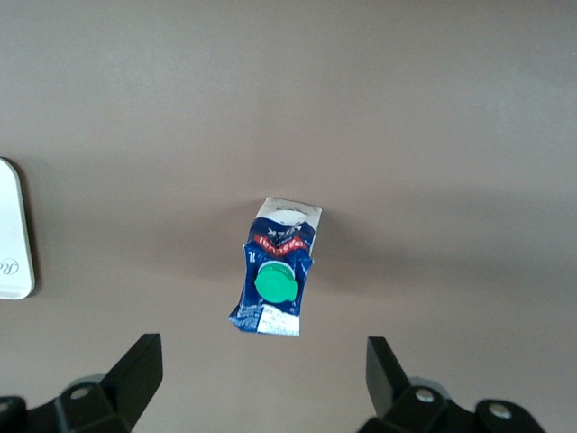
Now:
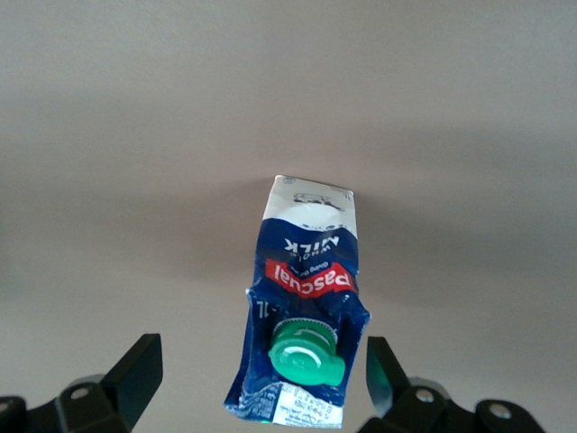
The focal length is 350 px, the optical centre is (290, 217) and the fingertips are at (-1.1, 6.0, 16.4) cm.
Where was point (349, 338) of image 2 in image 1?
[301, 274]
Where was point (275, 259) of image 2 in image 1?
[261, 235]
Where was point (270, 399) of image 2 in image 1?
[256, 317]
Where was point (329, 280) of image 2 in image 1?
[291, 245]
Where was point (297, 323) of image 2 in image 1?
[271, 264]
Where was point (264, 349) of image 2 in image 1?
[252, 281]
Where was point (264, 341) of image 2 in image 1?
[252, 276]
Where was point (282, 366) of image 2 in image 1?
[262, 291]
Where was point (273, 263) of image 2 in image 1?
[259, 236]
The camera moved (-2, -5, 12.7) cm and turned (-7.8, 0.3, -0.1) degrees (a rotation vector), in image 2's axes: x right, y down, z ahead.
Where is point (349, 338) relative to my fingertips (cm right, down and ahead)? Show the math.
Same point in image 1: (301, 274)
Lens distortion: small
Without the rotation = (301, 274) rotated by (7.8, -0.3, 0.1) degrees = (299, 226)
Parallax in y = 226 - 338 = -112 px
Pixels from centre = 226 - 217 = 9 px
Depth = (focal length * move down - pixels from centre * move ahead) / parallax = (350 * (-5) - 9 * 12.7) / (-112) = (-1750 - 114.3) / (-112) = -1864.3 / (-112) = 16.6 cm
Right of the camera = (x - centre x) * depth / focal length = (349 - 290) * 16.6 / 350 = 2.8 cm
Down from the camera = (y - centre y) * depth / focal length = (338 - 217) * 16.6 / 350 = 5.7 cm
From the fingertips = (right, down, depth) - fingertips = (2.8, 5.7, 16.6) - (-1.1, 6.0, 16.4) = (3.9, -0.3, 0.2) cm
Between the fingers? maybe
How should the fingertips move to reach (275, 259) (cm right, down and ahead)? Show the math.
Same point in image 1: (261, 235)
Lens distortion: small
Without the rotation = (261, 235) rotated by (7.8, -0.3, 0.1) degrees = (259, 187)
Parallax in y = 187 - 259 = -72 px
Pixels from centre = 187 - 217 = -30 px
Depth = (focal length * move down - pixels from centre * move ahead) / parallax = (350 * (-5) - (-30) * 12.7) / (-72) = (-1750 - (-381)) / (-72) = -1369 / (-72) = 19.0 cm
Right of the camera = (x - centre x) * depth / focal length = (275 - 290) * 19.0 / 350 = -0.8 cm
Down from the camera = (y - centre y) * depth / focal length = (259 - 217) * 19.0 / 350 = 2.3 cm
From the fingertips = (right, down, depth) - fingertips = (-0.8, 2.3, 19.0) - (-1.1, 6.0, 16.4) = (0.3, -3.7, 2.6) cm
Between the fingers? no
